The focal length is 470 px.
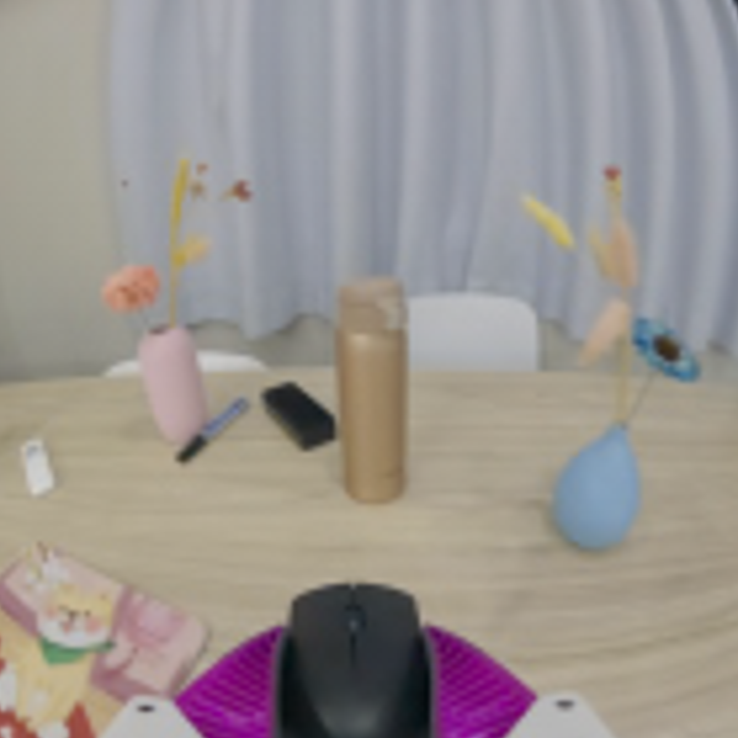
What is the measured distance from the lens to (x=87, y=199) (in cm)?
100.1

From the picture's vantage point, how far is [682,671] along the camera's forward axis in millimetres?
251

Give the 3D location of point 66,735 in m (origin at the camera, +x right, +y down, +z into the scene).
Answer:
(-0.229, 0.253, 0.199)

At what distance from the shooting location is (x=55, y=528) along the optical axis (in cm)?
40.7

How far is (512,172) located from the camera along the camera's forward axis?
0.935 meters

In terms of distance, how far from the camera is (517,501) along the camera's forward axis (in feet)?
1.496

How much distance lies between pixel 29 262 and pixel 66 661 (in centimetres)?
124.0

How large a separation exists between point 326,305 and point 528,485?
2.449 feet

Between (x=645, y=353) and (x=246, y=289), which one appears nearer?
(x=645, y=353)

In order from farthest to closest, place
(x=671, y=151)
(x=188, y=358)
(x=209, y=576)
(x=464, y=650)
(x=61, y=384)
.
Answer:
(x=671, y=151), (x=61, y=384), (x=188, y=358), (x=209, y=576), (x=464, y=650)

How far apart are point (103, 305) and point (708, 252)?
5.298ft

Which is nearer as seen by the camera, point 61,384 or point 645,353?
point 645,353

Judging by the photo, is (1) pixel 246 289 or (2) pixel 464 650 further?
(1) pixel 246 289

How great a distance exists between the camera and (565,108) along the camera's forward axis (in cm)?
88.4

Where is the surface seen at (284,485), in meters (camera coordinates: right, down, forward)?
(-0.092, 0.123, 0.483)

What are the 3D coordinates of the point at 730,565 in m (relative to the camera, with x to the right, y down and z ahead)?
(0.389, 0.185, 0.346)

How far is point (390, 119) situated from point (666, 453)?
842 millimetres

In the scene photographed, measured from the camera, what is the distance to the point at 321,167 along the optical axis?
979 mm

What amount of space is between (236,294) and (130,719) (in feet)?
3.612

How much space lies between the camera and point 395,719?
8.8 centimetres

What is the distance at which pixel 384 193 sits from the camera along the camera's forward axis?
3.255 ft

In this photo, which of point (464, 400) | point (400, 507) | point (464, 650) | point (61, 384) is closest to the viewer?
point (464, 650)

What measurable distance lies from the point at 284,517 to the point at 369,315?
0.215m
